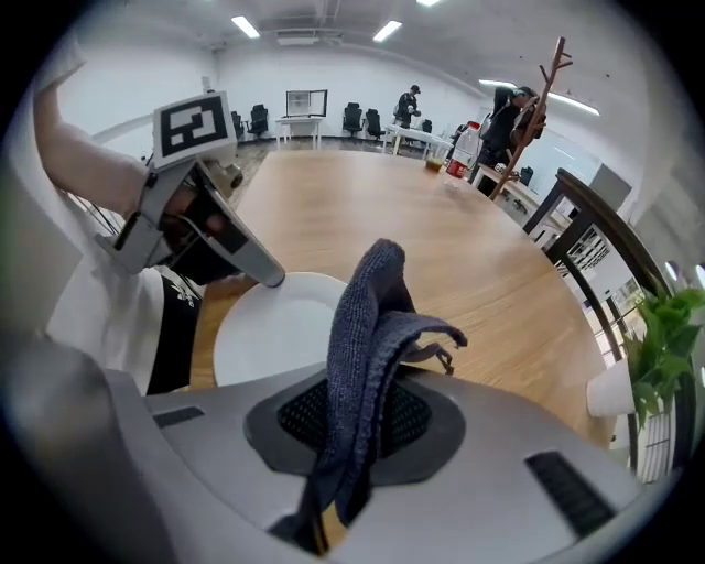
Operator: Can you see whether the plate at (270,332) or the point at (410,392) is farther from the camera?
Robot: plate at (270,332)
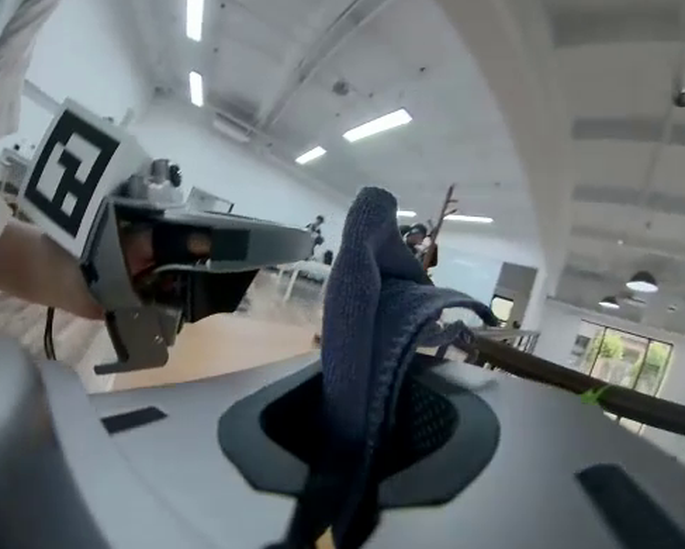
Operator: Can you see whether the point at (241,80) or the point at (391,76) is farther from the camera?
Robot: point at (241,80)
